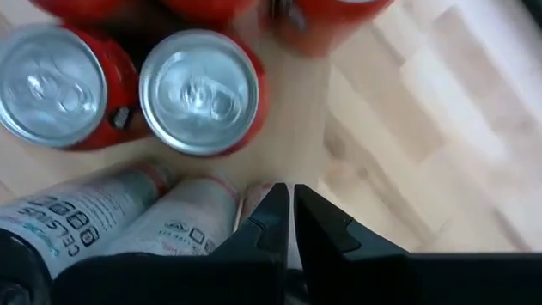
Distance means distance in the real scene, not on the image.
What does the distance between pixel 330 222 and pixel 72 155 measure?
0.320 metres

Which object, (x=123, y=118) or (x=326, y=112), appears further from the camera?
(x=326, y=112)

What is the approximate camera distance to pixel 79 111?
126 millimetres

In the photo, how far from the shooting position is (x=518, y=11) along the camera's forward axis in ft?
0.933

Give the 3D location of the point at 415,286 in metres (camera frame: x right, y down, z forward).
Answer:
(0.018, 0.017, 0.035)

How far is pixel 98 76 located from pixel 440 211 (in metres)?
0.346

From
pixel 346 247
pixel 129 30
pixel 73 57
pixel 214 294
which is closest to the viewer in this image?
pixel 214 294

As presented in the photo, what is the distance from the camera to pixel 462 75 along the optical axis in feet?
0.961

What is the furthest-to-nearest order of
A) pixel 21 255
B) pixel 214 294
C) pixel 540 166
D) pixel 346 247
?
pixel 540 166 → pixel 21 255 → pixel 346 247 → pixel 214 294

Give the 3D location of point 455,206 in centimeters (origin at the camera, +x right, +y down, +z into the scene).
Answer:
(21.0, 6.1, 31.5)

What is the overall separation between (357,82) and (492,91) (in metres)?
0.147

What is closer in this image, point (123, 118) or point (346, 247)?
point (346, 247)

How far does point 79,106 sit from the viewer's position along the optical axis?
12.6cm

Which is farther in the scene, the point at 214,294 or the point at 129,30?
the point at 129,30

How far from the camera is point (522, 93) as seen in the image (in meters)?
0.297

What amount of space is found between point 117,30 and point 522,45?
1.236 feet

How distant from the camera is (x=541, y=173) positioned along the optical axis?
310 mm

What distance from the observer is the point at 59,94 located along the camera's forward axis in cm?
12.5

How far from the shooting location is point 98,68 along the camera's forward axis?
0.407 ft

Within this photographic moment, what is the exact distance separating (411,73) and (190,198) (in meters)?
0.255

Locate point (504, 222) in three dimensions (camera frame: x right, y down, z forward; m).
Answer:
(0.268, 0.080, 0.318)

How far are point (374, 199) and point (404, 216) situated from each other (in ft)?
0.134

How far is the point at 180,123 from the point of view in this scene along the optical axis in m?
0.128
